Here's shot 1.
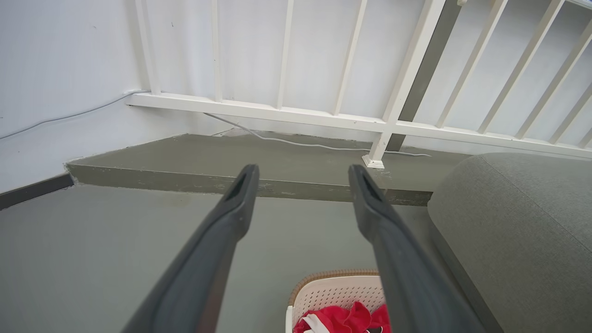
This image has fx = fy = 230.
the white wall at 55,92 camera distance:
53.7 centimeters
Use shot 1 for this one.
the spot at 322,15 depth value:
80.2 centimeters
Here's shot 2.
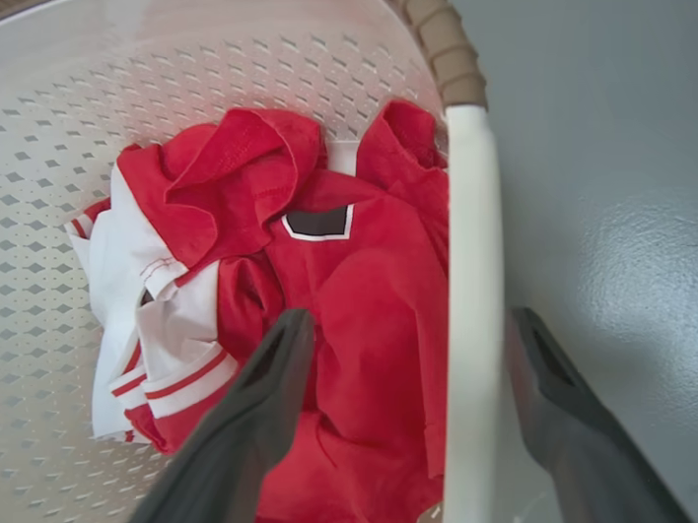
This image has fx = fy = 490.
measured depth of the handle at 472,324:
8.7 centimeters
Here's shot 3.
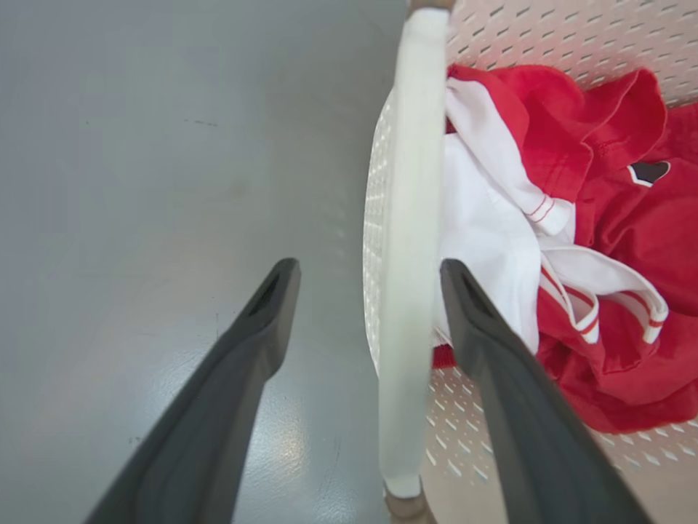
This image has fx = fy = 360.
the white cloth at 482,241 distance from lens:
14.5 centimeters
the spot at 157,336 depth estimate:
22.2 centimeters
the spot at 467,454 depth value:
16.3 centimeters
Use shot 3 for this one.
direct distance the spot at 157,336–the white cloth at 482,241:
19.7 centimeters
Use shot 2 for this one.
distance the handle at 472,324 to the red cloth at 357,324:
9.5 centimeters
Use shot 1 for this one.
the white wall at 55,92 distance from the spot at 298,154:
71.2 centimeters
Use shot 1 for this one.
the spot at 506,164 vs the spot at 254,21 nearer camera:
the spot at 506,164
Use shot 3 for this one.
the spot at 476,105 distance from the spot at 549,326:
10.0 centimeters
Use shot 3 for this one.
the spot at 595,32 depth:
15.0 centimeters
